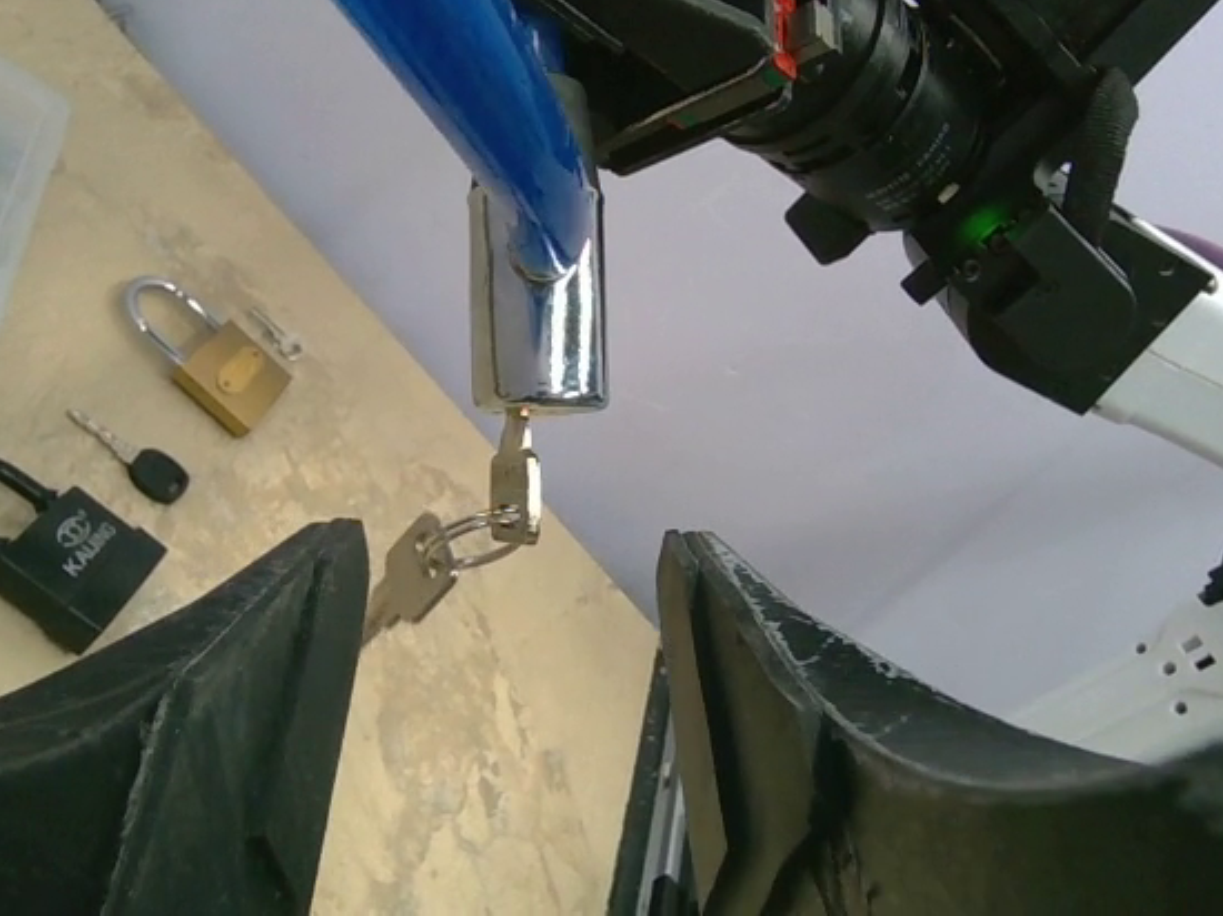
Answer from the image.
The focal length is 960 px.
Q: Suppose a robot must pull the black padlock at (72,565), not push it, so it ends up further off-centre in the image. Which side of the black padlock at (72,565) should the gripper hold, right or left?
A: Left
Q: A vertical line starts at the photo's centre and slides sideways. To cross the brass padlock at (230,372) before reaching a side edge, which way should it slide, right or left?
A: Left
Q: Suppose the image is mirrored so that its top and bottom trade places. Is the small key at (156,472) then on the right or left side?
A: Left
